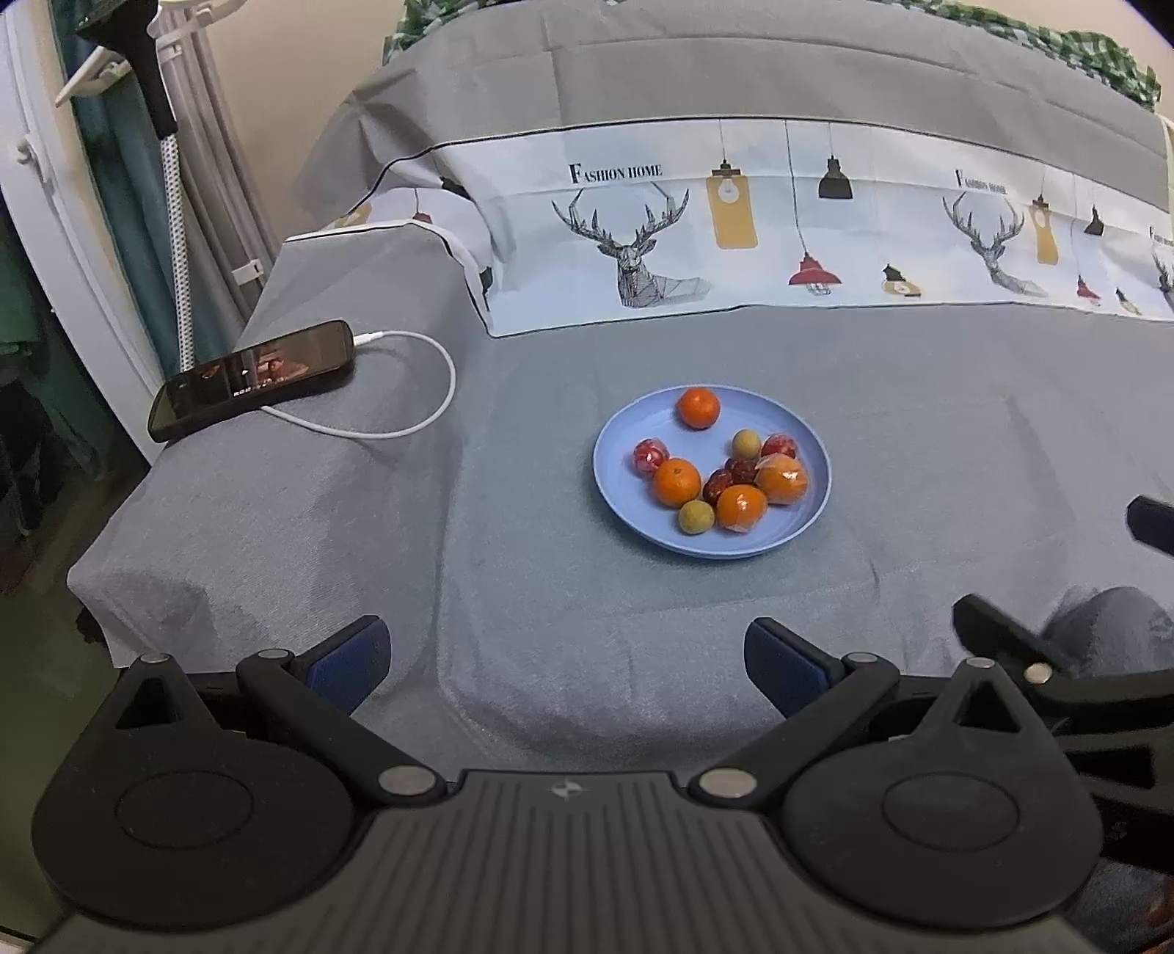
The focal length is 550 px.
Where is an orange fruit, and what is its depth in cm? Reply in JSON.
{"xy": [674, 481], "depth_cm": 40.9}
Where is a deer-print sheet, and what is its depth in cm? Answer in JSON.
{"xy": [670, 216], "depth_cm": 66.8}
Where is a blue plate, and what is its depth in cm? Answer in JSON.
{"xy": [650, 415], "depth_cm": 48.9}
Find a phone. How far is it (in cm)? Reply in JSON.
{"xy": [303, 362], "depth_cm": 33.4}
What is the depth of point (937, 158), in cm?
57.6
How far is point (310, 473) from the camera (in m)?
0.29
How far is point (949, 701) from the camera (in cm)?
6.9
